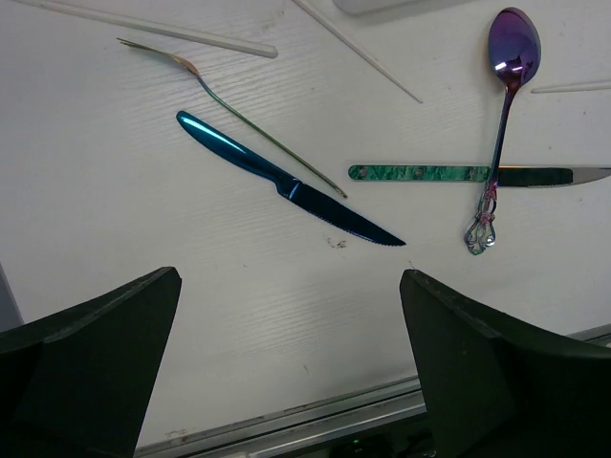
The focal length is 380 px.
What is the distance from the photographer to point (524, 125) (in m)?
0.314

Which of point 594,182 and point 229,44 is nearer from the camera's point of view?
point 229,44

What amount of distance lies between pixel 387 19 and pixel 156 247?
26.6 centimetres

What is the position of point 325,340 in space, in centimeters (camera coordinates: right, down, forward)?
(1.8, 10.0, 33.3)

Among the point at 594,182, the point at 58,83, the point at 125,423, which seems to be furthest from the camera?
the point at 594,182

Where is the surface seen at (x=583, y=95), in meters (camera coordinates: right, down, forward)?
(0.233, -0.112, 0.313)

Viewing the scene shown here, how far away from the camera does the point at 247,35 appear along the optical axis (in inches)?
11.64

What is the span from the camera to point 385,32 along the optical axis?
0.300 m

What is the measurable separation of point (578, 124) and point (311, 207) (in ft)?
0.775

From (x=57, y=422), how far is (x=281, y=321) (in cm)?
25.8

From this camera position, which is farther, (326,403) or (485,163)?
(326,403)

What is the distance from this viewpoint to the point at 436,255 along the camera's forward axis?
32.6 cm

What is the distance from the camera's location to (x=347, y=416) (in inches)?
13.38

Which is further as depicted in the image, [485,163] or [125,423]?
[485,163]

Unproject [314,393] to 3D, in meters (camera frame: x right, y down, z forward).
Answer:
(0.008, 0.151, 0.340)

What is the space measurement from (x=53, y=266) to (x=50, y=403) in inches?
11.46

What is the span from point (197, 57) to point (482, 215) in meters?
0.269

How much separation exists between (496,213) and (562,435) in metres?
0.294

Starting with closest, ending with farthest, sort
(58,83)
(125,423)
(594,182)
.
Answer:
(125,423) → (58,83) → (594,182)

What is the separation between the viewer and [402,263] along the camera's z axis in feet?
1.070

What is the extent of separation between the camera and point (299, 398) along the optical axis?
0.340m

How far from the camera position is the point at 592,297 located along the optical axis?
1.106ft

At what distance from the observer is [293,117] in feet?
1.003
